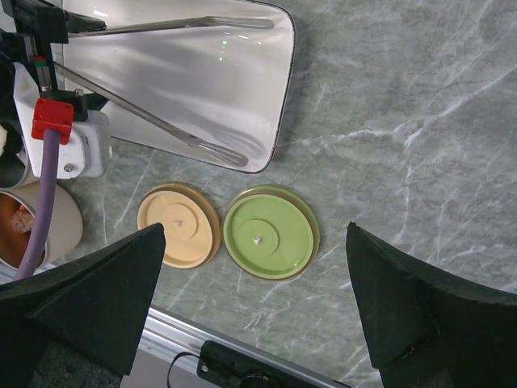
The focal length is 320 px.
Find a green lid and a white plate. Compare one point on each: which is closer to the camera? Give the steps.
Green lid: at (268, 234), depth ≈ 36.1 cm
White plate: at (214, 81), depth ≈ 32.3 cm
Comparison: 32.3 < 36.1
Closer to the camera: white plate
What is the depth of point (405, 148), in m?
0.304
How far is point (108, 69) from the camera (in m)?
0.352
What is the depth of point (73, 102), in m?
0.199
